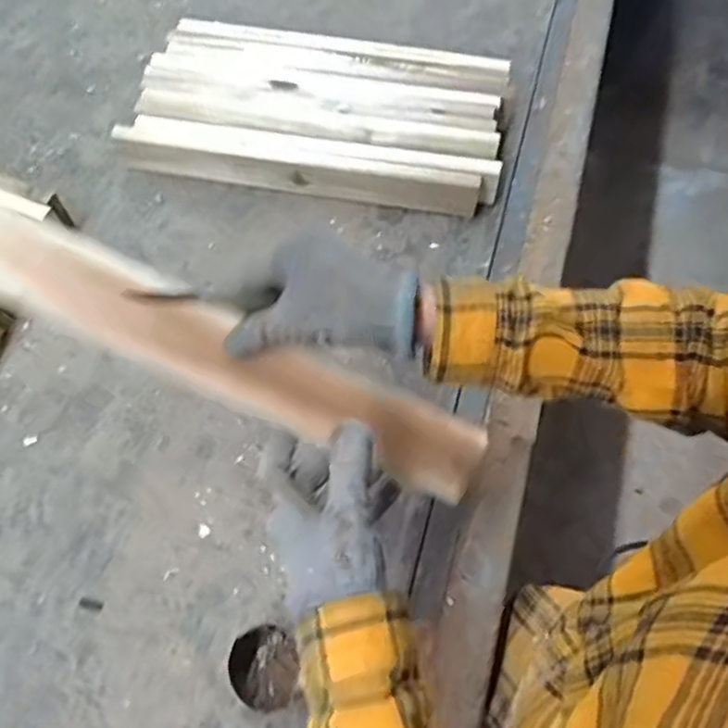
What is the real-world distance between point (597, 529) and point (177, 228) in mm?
1138

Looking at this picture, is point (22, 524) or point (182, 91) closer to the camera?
point (22, 524)

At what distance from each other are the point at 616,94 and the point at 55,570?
1.891m

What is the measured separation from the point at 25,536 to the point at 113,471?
0.082m

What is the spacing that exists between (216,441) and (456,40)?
1.802 feet

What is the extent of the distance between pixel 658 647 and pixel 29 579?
0.459 meters

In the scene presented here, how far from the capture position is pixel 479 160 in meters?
0.603

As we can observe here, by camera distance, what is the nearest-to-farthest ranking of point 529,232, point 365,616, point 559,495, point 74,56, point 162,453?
point 365,616
point 162,453
point 529,232
point 74,56
point 559,495

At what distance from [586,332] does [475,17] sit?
1.913 ft

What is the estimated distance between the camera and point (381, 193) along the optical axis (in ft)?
2.054

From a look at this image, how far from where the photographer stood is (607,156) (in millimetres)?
1739

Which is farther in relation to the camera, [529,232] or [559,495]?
[559,495]

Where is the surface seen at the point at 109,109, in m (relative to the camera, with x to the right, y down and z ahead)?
(-0.279, -0.279, 0.692)

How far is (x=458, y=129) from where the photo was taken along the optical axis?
0.619 m

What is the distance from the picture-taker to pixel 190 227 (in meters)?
0.635

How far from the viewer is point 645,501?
1359 millimetres

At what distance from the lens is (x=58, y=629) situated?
1.574ft

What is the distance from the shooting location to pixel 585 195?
1.625 metres

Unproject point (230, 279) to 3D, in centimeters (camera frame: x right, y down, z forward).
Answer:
(-13.0, -8.2, 61.1)

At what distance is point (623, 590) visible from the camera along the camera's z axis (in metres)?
0.373

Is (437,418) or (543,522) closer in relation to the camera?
(437,418)

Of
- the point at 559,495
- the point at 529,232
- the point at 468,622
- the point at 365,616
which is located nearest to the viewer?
the point at 365,616

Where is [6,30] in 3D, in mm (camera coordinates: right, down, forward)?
(-419, -392, 741)
